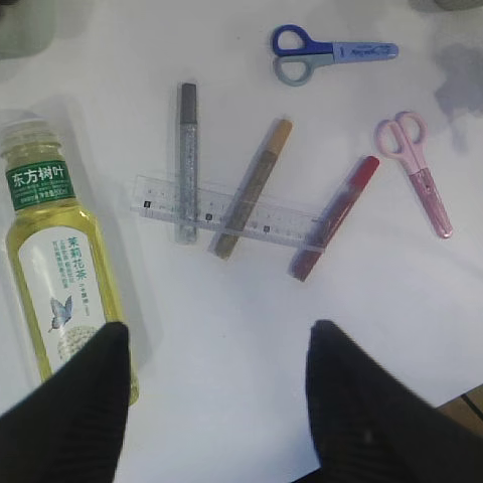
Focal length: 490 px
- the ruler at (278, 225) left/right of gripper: right
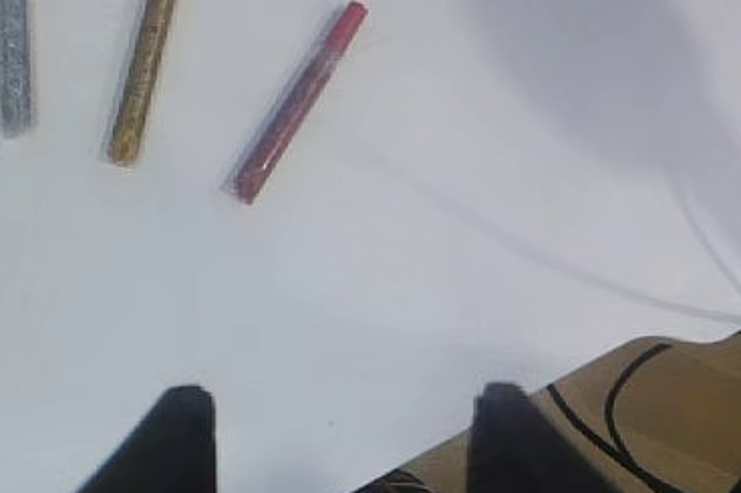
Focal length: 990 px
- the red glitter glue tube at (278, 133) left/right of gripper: left
